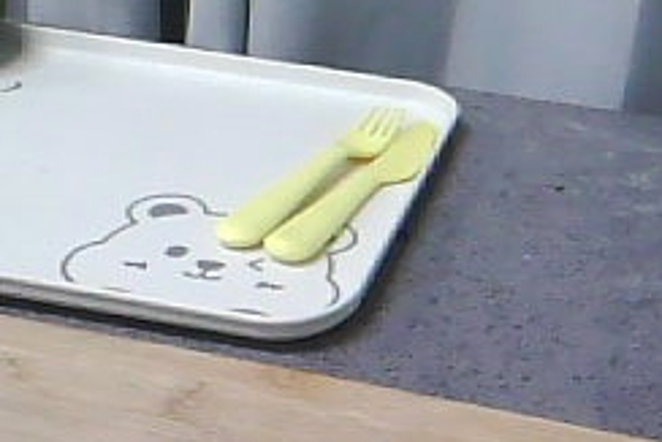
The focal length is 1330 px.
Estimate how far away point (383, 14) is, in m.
0.797
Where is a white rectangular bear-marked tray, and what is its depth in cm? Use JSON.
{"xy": [69, 172], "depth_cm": 62.4}
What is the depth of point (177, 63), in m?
0.746
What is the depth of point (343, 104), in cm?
72.1
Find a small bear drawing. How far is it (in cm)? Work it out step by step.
Location: (166, 258)
Edges: (107, 235), (334, 277)
Span in the image = sqrt((334 - 107)^2 + (277 - 235)^2) = 231 px
Actual span: about 10.0 cm
Distance from the camera = focal length * actual span / span in the image = 1330 * 10.0 / 231 = 57.6 cm
